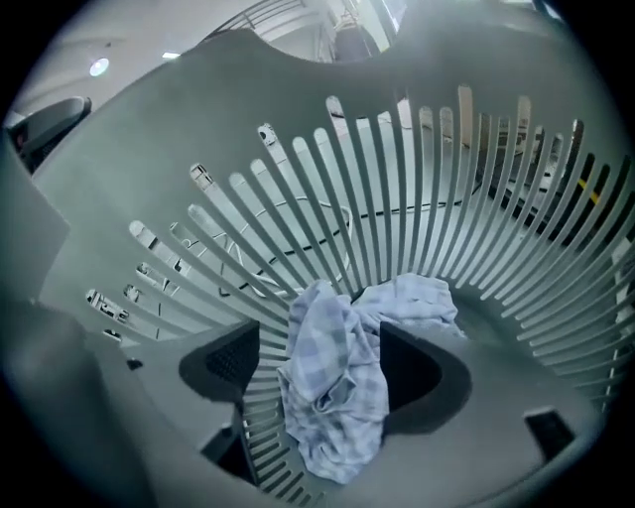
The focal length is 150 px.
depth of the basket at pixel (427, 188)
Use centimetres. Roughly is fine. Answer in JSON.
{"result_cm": 31}
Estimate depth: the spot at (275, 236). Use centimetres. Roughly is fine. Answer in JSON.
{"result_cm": 43}
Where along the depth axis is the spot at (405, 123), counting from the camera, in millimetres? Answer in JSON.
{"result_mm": 609}
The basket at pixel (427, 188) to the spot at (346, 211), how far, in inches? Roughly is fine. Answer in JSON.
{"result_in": 9}
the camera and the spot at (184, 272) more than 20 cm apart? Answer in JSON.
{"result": true}
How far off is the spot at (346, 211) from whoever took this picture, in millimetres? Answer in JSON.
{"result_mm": 381}
